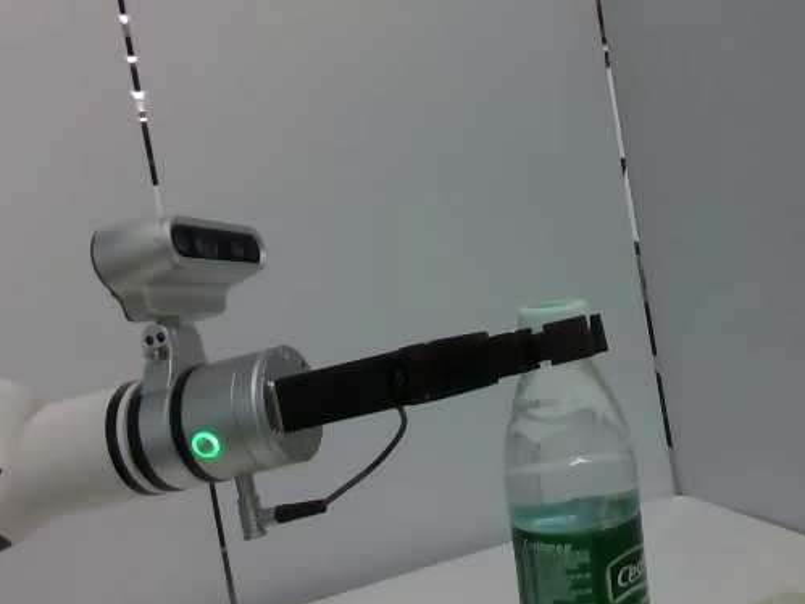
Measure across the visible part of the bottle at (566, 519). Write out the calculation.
Physical size ≈ 5.8 cm
Edges: (511, 525), (638, 512)
Size in pixels = √((638 - 511)² + (525 - 512)²) = 128 px
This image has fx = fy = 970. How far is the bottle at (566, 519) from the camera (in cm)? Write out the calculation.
Depth = focal length · physical size / size in pixels = 970 · 5.8 / 128 = 44.0 cm
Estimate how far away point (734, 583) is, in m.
0.684
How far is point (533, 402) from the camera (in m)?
0.445
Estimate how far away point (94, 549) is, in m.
0.752
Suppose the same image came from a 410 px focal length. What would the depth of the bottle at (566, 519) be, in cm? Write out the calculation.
Depth = focal length · physical size / size in pixels = 410 · 5.8 / 128 = 18.6 cm
